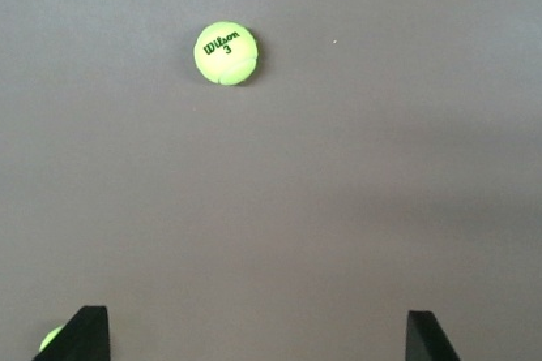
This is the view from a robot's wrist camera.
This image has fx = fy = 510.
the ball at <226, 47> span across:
2.7 inches
